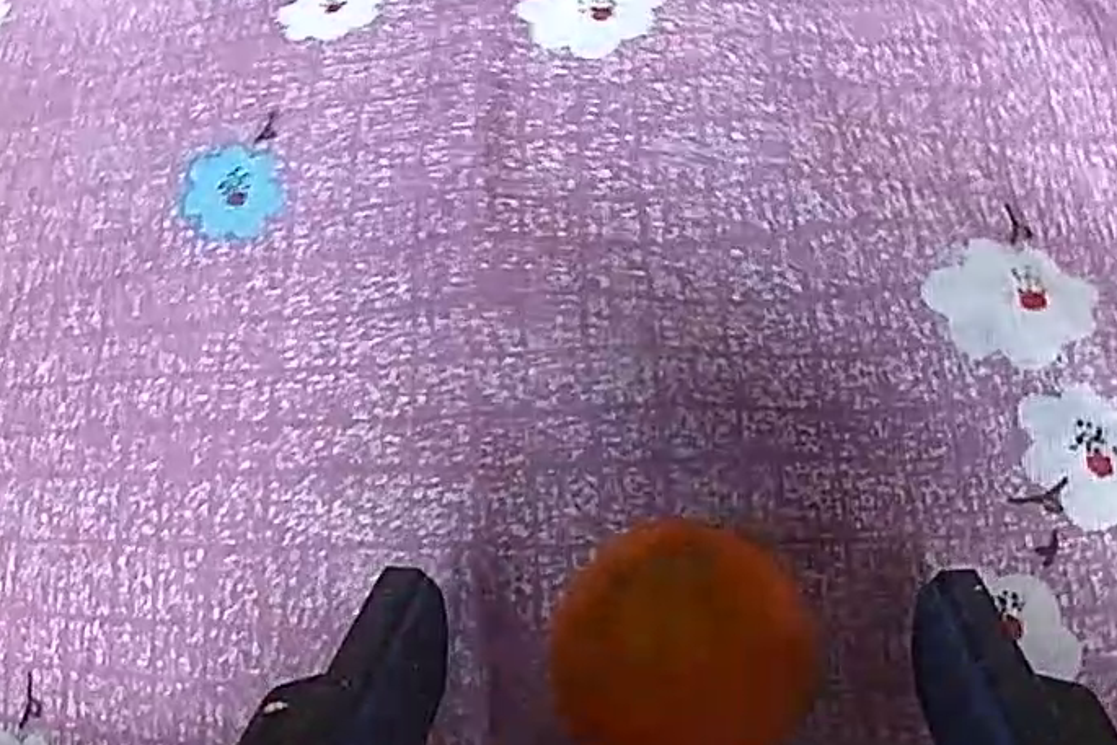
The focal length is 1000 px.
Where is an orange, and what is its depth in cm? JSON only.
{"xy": [680, 652], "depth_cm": 10.9}
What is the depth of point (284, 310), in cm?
15.9
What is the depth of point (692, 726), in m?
0.108
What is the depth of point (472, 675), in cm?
13.2
